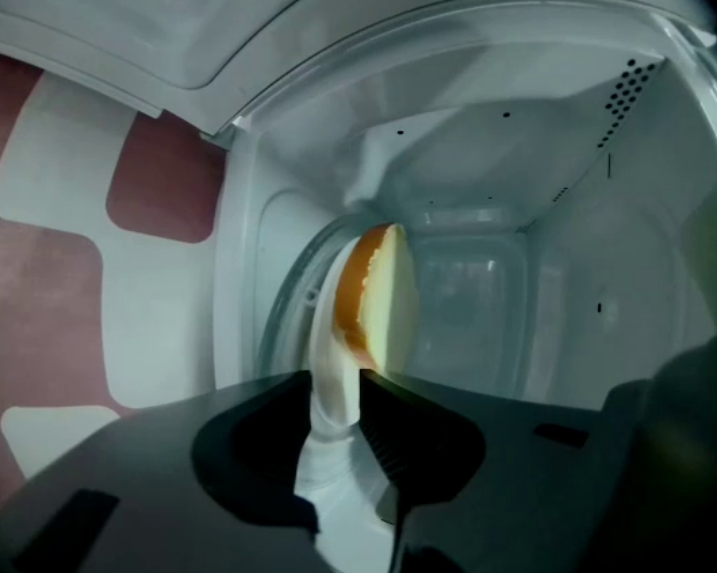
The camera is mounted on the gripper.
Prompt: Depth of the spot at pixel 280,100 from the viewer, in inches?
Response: 2.7 in

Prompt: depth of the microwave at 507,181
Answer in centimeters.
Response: 15.6 cm

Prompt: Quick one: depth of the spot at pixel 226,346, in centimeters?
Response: 9.0 cm

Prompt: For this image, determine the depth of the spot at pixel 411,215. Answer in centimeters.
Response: 24.8 cm

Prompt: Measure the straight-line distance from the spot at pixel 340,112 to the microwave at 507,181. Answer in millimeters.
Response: 169 mm

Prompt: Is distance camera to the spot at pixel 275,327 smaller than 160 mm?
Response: yes

